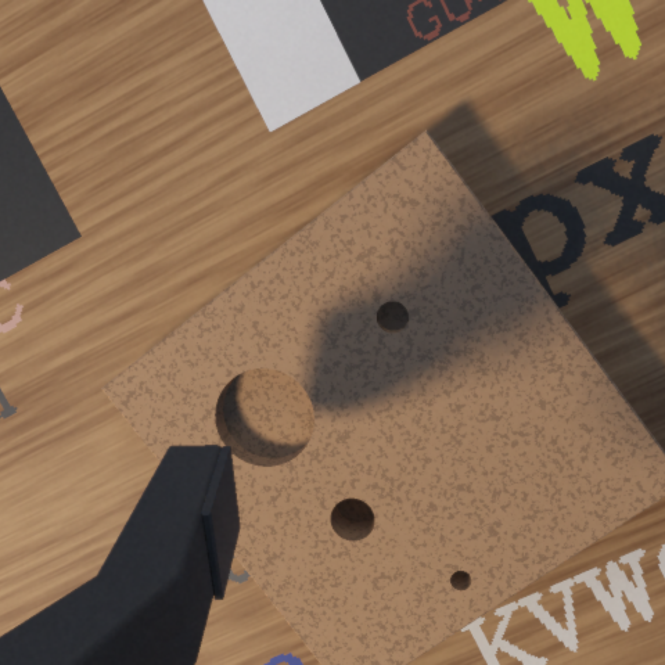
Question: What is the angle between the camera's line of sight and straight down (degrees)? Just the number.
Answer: 11

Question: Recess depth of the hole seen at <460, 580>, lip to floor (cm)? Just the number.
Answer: 0.6

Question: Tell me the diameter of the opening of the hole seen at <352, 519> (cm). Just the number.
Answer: 1.0

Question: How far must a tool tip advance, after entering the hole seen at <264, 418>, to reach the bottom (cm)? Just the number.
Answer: 0.6

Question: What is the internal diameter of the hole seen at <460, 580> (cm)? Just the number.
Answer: 0.5

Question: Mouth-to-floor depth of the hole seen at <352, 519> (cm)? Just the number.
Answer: 1.0

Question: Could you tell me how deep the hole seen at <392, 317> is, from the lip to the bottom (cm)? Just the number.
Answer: 0.4

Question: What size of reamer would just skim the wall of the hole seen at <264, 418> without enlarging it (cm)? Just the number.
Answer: 2.2

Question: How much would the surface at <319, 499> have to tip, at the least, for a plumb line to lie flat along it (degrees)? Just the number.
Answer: 90

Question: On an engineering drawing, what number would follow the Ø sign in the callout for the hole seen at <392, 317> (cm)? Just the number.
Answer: 0.7

